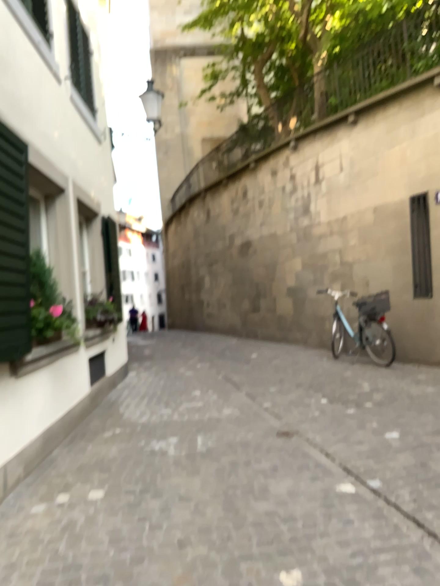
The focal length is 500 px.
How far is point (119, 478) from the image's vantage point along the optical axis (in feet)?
10.5

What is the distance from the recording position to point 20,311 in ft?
10.3

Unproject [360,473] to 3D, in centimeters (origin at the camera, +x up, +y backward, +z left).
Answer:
(-121, -321, -91)

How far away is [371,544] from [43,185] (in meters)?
3.92

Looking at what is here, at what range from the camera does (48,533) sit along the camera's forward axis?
8.52 feet

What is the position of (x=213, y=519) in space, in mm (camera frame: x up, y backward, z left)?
(-1247, -2652, 31)

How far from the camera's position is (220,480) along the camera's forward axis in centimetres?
314

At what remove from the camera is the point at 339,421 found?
410 centimetres

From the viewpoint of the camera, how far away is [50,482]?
3186 mm

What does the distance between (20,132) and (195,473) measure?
2.59 m

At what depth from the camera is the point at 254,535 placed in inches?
97.6

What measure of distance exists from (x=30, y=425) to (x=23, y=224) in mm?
1411

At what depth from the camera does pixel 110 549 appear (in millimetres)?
2385

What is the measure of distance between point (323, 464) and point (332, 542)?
3.39 ft

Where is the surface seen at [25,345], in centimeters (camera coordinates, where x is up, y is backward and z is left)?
(-38, -319, 125)

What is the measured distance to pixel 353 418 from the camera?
3.98 metres
